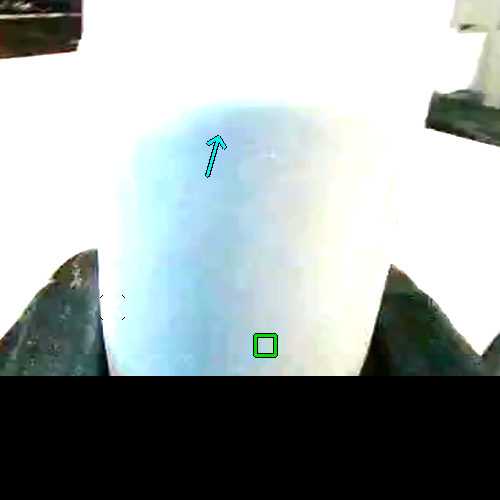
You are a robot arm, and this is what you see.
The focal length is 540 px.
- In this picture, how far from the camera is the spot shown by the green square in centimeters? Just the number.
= 5.7
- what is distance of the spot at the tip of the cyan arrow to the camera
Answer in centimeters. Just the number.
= 5.0
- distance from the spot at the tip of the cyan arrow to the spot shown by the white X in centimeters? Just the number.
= 2.6
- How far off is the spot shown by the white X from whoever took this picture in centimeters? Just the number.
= 6.2
